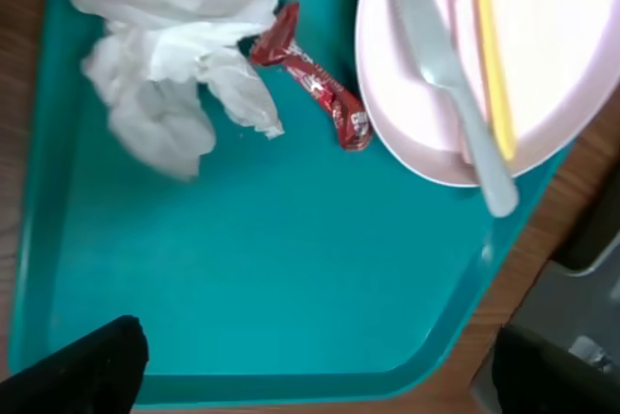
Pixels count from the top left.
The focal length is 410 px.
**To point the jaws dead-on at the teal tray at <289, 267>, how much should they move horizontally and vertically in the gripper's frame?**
19 mm left and 88 mm down

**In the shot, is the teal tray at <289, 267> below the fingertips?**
no

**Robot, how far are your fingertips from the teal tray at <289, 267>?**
171 mm

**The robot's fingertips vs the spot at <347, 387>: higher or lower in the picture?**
higher

